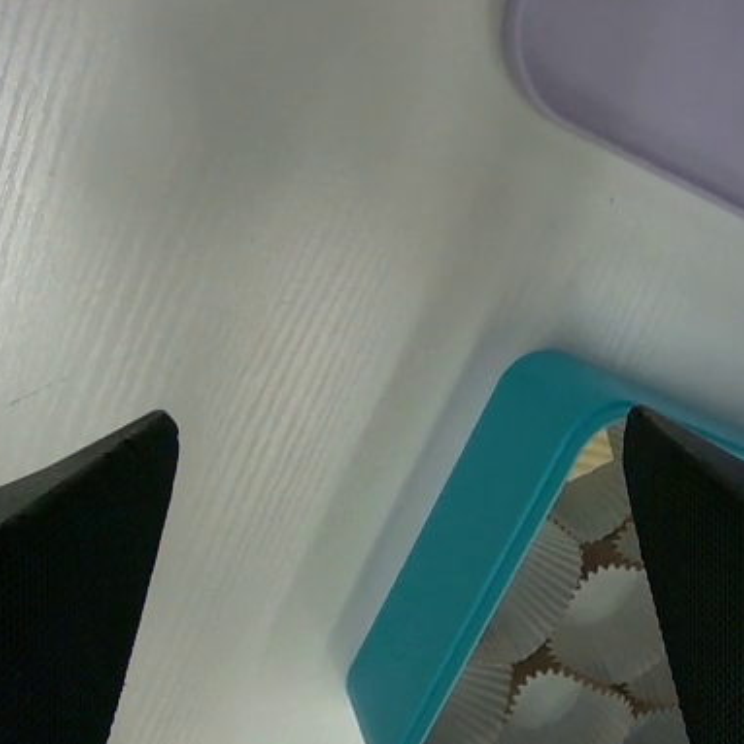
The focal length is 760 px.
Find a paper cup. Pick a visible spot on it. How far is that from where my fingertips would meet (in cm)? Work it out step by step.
Where the fingertips would meet: pixel (393, 421), depth ~ 14.9 cm
Paper cup: pixel (535, 603), depth ~ 32.1 cm
Ahead = object depth - fingertip depth = 32.1 - 14.9 = 17.2 cm
Right of the fingertips ~ 5.8 cm
Down from the fingertips ~ 9.9 cm
Distance = sqrt(ahead**2 + right**2 + down**2) = sqrt(17.2**2 + 5.8**2 + 9.9**2) = 20.7 cm
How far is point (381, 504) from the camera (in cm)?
30.7
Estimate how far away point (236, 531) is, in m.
0.290
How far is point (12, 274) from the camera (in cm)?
23.6
